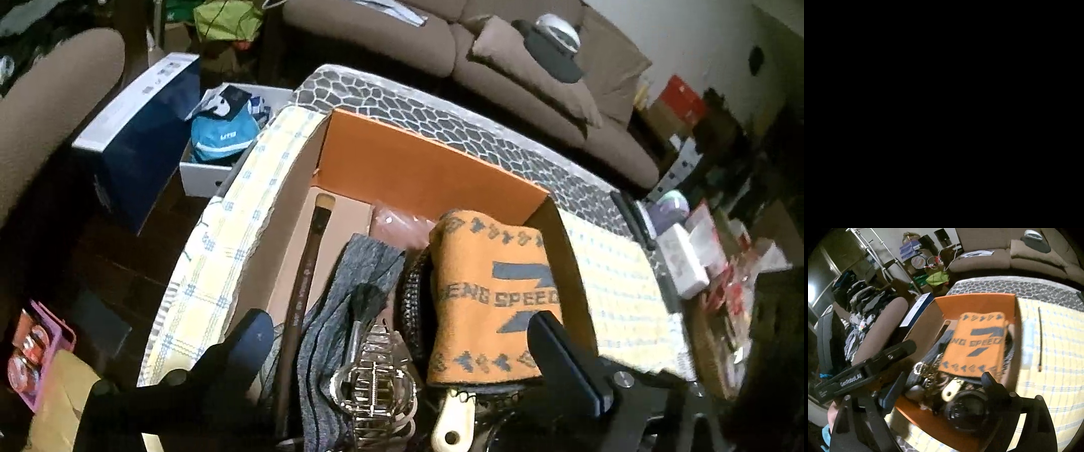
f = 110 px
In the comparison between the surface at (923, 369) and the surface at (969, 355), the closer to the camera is the surface at (969, 355).
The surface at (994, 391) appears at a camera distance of 0.078 m.
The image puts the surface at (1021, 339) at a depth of 0.129 m.
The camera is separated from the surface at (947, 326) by 0.337 m.
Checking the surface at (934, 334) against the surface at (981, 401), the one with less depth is the surface at (981, 401).
